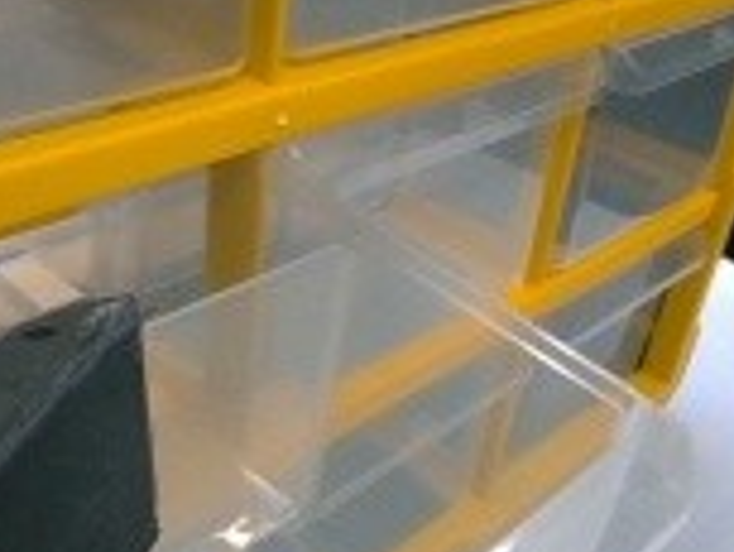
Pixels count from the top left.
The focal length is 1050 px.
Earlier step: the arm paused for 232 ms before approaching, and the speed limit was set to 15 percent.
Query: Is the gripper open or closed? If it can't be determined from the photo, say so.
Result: Can't tell from this view
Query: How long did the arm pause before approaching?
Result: The arm paused for 232 ms.
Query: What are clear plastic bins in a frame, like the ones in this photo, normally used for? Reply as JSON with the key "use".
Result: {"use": "storing and sorting small items"}
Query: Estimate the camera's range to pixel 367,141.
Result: Approximately 0.230 m.
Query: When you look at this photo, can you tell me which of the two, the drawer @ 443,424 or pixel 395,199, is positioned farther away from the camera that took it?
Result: Pixel 395,199.
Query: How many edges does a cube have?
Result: Twelve edges
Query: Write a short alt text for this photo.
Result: A close-up of a yellow frame holding clear plastic bins, with a dark object at the left edge.
